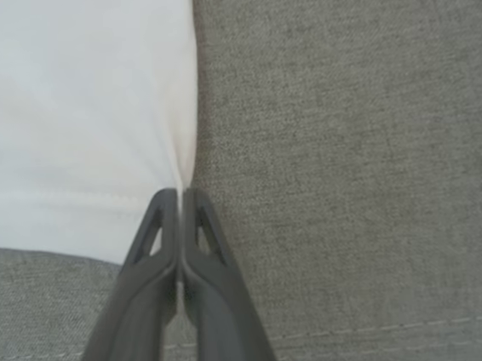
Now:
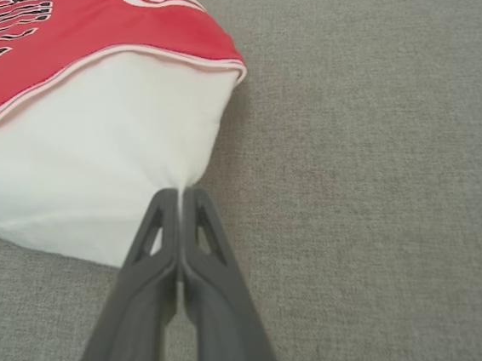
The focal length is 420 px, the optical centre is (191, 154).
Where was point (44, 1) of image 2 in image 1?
out of view
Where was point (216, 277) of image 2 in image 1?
on the gripper
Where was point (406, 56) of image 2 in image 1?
out of view
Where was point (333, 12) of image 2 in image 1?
out of view
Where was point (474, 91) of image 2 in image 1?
out of view
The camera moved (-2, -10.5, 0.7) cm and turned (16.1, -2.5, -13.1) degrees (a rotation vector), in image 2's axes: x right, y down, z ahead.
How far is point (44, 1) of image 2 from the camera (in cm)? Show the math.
Same point in image 1: out of view, so can't triangulate
Depth by eye ≈ 31.8 cm
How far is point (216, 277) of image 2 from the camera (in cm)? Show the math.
Same point in image 1: it moves with the camera, so can't triangulate
Depth by eye ≈ 7.5 cm
